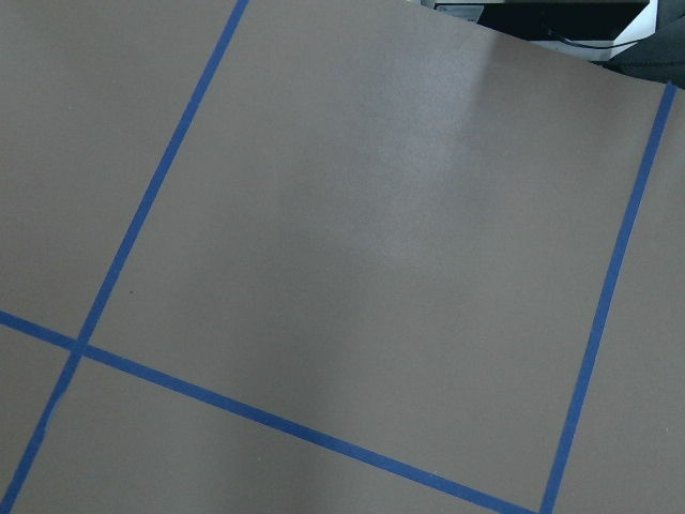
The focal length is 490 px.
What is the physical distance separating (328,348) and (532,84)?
1.000 feet

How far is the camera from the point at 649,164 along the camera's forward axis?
0.445m

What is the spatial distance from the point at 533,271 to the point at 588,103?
16.8cm

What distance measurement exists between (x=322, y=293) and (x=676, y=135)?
35.5 cm

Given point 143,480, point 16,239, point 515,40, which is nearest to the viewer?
point 143,480

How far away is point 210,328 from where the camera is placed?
41.3 centimetres

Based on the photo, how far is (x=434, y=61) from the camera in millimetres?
458

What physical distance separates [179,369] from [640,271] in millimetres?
402

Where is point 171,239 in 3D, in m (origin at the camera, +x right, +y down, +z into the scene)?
(-0.147, -0.014, 0.425)

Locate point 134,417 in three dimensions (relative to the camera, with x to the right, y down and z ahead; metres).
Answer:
(-0.169, 0.131, 0.400)

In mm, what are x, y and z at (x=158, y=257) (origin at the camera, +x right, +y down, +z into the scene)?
(-157, 2, 422)

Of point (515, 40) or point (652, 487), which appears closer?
point (652, 487)

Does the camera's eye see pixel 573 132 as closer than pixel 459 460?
No

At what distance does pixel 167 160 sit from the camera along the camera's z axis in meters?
0.437

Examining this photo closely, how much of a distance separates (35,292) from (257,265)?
187 millimetres

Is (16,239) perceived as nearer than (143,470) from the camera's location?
No

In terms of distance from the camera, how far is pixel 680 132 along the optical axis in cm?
45.1

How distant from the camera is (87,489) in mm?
391

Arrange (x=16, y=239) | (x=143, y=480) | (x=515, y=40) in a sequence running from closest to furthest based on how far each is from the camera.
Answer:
1. (x=143, y=480)
2. (x=16, y=239)
3. (x=515, y=40)

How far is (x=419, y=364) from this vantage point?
0.412m

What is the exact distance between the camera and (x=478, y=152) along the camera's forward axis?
44.4cm

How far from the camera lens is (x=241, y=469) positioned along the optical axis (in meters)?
0.396

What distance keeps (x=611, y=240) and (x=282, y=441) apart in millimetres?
331
